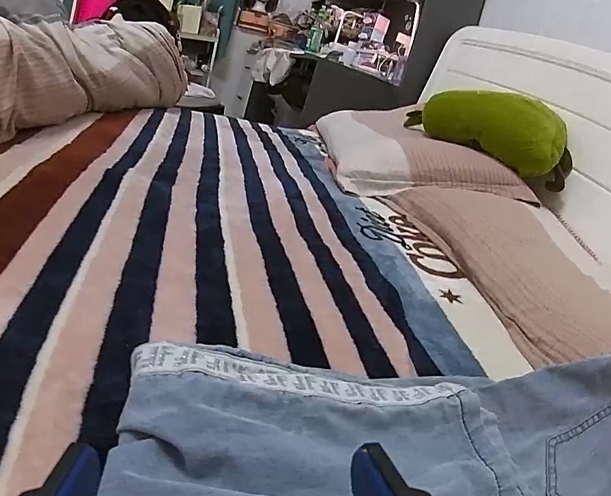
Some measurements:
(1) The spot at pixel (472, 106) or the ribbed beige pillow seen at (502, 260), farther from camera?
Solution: Seen from the camera, of the spot at pixel (472, 106) and the ribbed beige pillow seen at (502, 260) the further one is the spot at pixel (472, 106).
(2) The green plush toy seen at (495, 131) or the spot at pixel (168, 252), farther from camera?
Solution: Seen from the camera, of the green plush toy seen at (495, 131) and the spot at pixel (168, 252) the further one is the green plush toy seen at (495, 131).
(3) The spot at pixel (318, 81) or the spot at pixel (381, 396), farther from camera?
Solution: Seen from the camera, of the spot at pixel (318, 81) and the spot at pixel (381, 396) the further one is the spot at pixel (318, 81).
